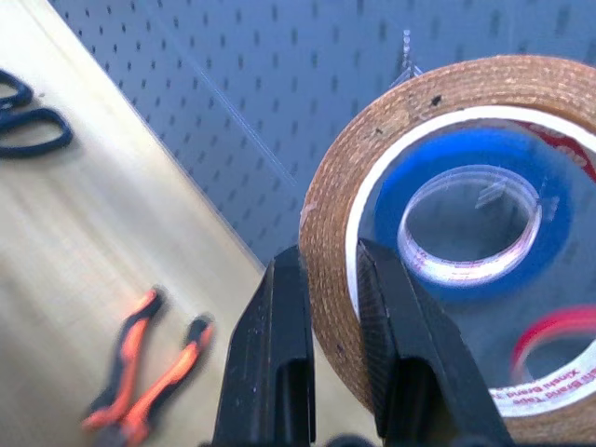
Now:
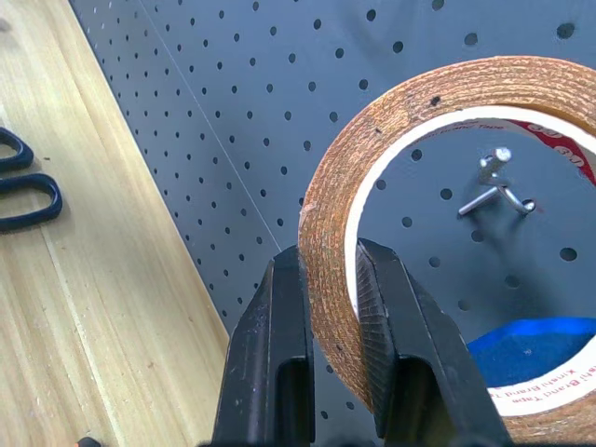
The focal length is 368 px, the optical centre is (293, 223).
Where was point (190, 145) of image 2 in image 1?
[173, 74]
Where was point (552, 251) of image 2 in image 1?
hidden
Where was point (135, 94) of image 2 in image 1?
[107, 31]
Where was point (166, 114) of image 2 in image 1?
[143, 47]
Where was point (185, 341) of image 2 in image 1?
[194, 234]
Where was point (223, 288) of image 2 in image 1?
[218, 190]
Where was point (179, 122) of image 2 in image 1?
[158, 54]
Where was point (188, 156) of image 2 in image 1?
[172, 84]
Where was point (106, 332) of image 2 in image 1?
[134, 231]
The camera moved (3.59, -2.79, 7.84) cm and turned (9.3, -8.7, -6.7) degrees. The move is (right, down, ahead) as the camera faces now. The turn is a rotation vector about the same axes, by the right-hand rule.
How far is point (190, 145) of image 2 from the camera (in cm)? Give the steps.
In image 1: (173, 74)
Lens distortion: small
Corrected for the turn = (173, 74) rotated by (-9.3, 8.7, 6.7) degrees = (250, 135)
Disparity in x = 250 - 190 = 60 px
Pixels from centre = 250 - 293 = -43 px
Depth = (focal length · move right - pixels from centre · move ahead) / disparity = (368 · 3.59 - (-43) · 7.84) / 60 = (1321.12 - (-337.12)) / 60 = 1658.24 / 60 = 27.6 cm
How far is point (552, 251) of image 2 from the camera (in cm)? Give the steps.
In image 1: hidden, so can't triangulate
Depth by eye ≈ 13.9 cm
